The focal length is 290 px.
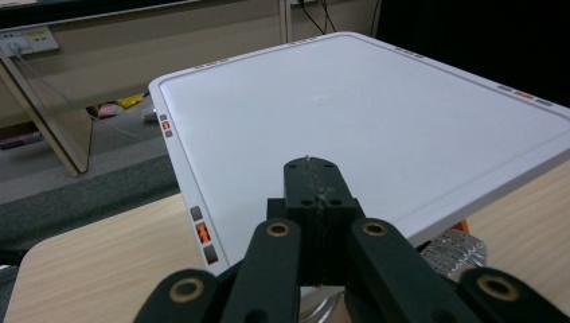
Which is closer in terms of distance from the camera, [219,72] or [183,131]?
[183,131]

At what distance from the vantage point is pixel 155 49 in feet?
4.357

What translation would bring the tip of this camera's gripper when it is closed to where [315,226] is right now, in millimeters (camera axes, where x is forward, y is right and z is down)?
(-34, -1, 10)

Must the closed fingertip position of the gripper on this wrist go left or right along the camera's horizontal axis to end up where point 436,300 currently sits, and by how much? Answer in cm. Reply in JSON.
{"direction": "right", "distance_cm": 1.7}

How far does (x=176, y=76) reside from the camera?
285mm

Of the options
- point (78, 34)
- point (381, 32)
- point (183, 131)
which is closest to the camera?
point (183, 131)

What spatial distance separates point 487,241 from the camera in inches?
12.42

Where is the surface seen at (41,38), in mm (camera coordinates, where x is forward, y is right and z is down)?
(1129, -950, -483)

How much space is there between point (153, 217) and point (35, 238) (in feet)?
3.973

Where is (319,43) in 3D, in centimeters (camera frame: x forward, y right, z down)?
(33.8, 4.1, -13.7)

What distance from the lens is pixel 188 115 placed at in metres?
0.228

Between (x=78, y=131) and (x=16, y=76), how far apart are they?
497mm

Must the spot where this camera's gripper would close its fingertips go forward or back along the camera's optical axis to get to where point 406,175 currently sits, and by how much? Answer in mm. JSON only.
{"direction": "forward", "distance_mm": 45}

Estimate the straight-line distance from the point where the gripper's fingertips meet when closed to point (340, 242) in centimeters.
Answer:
3.7

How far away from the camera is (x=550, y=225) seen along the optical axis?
325mm

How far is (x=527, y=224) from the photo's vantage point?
0.328 metres

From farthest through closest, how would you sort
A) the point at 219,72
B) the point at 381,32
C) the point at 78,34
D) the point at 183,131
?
the point at 381,32 → the point at 78,34 → the point at 219,72 → the point at 183,131

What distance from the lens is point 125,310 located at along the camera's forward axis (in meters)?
0.287

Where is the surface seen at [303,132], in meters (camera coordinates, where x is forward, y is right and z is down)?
(0.200, 0.013, -0.020)

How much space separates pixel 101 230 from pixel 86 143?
1628 mm

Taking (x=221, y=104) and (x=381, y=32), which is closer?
(x=221, y=104)

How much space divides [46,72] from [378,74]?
147.2 cm

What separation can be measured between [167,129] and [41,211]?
1.523 meters

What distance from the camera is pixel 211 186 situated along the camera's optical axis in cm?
16.5

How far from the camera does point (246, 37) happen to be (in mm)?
1494

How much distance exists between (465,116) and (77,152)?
177.3 cm

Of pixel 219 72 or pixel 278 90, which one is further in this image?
pixel 219 72
